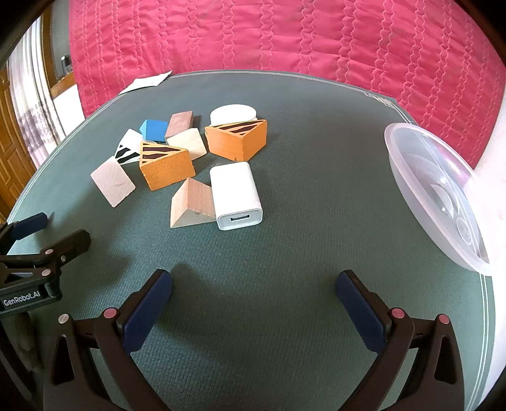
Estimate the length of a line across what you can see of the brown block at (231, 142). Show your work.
Physical span ≈ 5.6 cm
Opposite edges: (208, 146), (266, 138)
Apparent span = √((266 - 208)² + (146 - 138)²) = 59 px
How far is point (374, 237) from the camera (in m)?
0.128
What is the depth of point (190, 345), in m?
0.087
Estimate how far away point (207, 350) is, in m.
0.086
